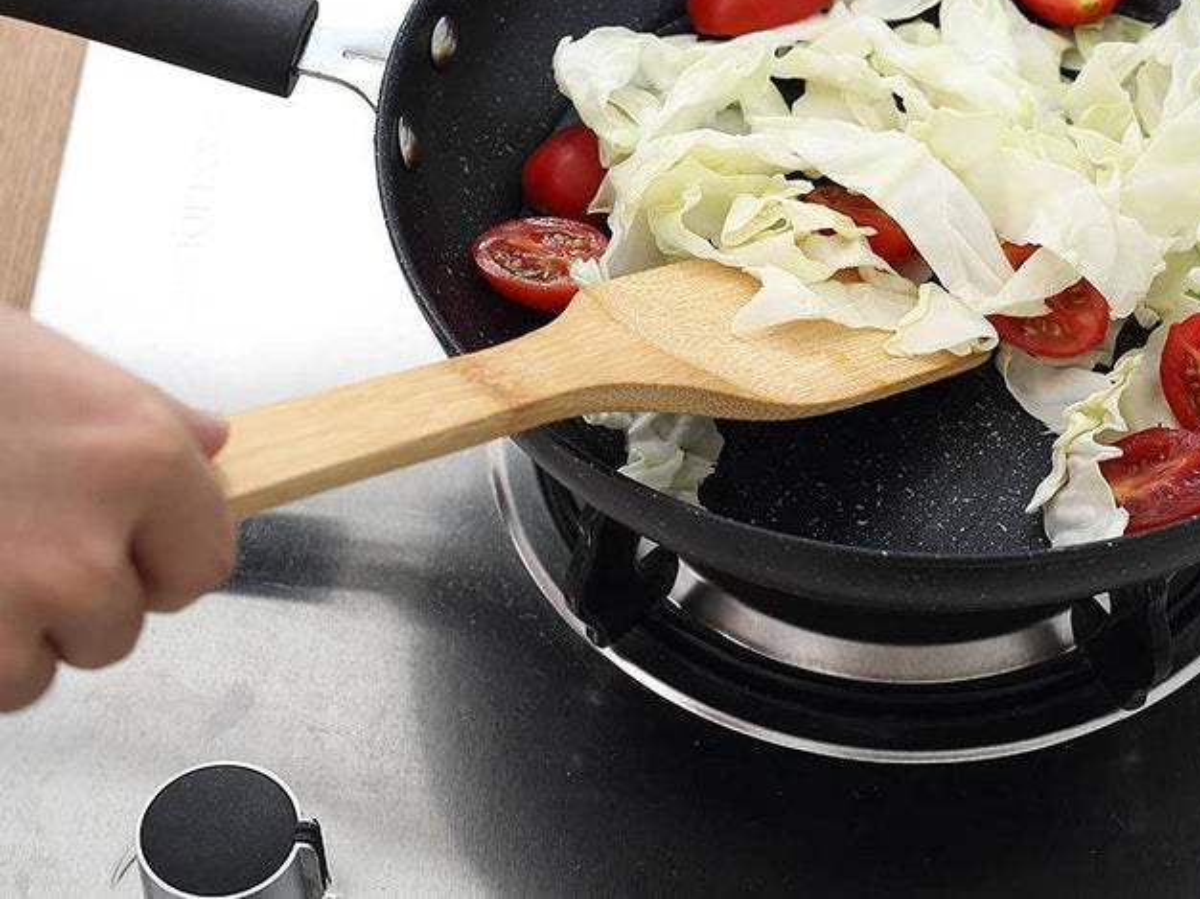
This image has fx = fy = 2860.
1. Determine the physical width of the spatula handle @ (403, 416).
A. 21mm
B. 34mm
A. 21mm
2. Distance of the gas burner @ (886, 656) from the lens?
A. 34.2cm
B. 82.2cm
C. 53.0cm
B. 82.2cm
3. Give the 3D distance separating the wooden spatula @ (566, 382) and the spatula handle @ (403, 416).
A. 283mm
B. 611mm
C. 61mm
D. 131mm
C. 61mm
